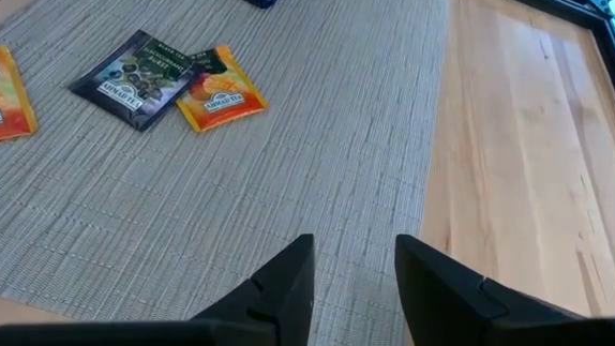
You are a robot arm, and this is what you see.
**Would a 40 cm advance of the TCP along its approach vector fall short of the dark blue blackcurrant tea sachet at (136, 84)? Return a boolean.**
false

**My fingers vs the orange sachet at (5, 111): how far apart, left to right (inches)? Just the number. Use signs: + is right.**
-8.9

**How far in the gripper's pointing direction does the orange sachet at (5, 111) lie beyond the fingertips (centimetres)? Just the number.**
13.6

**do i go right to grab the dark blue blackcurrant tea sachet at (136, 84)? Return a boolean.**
false

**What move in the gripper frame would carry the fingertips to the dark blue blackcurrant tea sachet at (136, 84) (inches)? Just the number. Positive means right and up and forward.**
(-6.3, 1.5, 7.2)

